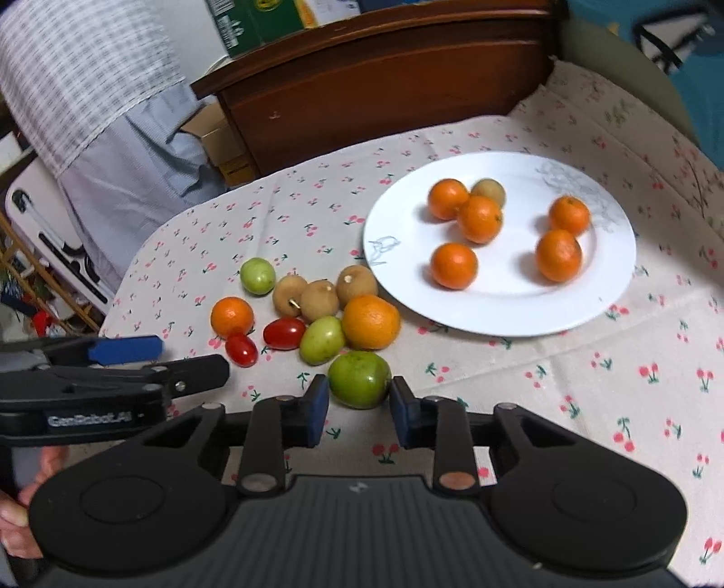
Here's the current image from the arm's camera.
Is the spot at [196, 253] further away from the camera than the spot at [125, 354]? (Y/N) -> Y.
Depth reading at the spot at [505, 137]? Report lengths in mm. -> 326 millimetres.
Which one is closer up, the spot at [116, 320] or the white plate at [507, 272]? -> The white plate at [507, 272].
